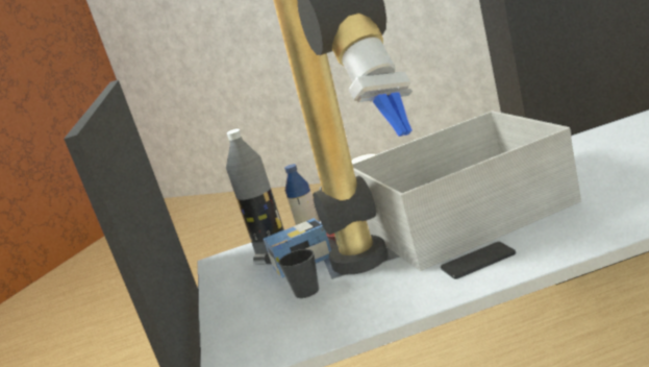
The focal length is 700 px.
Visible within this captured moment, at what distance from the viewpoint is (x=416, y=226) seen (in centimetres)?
138.4

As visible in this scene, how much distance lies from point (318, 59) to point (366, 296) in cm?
46.7

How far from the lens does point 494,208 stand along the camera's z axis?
4.708 ft

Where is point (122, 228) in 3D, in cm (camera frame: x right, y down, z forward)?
(-32.7, 7.3, 113.9)

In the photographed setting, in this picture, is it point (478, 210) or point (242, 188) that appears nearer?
point (478, 210)

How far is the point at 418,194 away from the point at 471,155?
0.416 metres

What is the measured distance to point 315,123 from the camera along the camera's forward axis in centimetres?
137.1

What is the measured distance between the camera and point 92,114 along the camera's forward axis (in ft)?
3.990

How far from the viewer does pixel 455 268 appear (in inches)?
53.75

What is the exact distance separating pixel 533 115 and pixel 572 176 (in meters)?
1.217

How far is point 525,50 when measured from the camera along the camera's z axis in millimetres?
2572

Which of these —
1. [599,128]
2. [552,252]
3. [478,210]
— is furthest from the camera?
[599,128]

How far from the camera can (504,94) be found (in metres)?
2.769

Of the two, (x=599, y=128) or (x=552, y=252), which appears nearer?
(x=552, y=252)

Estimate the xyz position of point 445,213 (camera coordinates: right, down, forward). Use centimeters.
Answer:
(24.2, 6.0, 139.9)

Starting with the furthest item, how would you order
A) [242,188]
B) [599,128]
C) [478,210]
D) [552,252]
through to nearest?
[599,128] → [242,188] → [478,210] → [552,252]

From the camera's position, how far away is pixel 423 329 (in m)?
1.250

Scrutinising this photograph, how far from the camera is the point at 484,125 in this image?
172.8 centimetres

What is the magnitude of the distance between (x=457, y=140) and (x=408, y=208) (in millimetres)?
408

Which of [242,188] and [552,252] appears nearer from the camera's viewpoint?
[552,252]

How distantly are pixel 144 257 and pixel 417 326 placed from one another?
50.1 centimetres

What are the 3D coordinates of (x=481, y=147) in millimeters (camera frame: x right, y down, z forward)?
(391, -89, 1738)

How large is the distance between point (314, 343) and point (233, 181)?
0.530 metres
